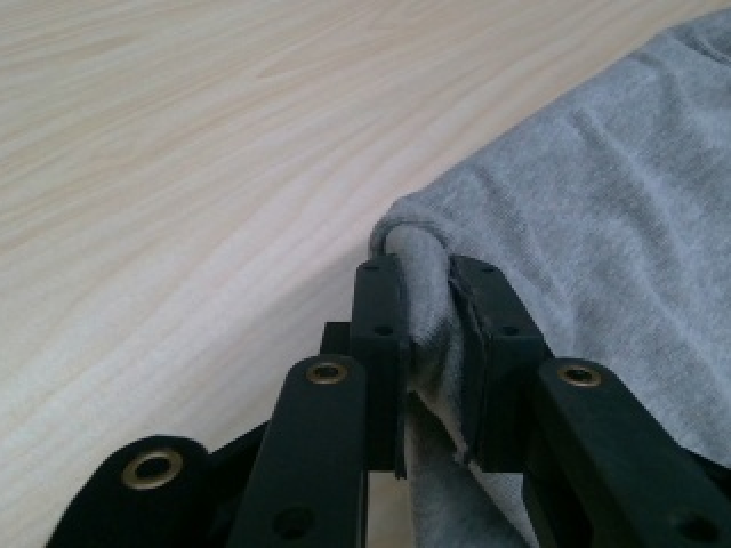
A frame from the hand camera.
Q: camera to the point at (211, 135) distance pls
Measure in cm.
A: 22.3 centimeters
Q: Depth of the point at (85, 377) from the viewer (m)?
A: 0.166 meters
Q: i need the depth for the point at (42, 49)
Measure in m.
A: 0.238 meters
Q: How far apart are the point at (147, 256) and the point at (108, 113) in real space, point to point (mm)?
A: 79 millimeters
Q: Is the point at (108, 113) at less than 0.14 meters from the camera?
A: No
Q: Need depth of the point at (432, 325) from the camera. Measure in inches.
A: 3.6 inches
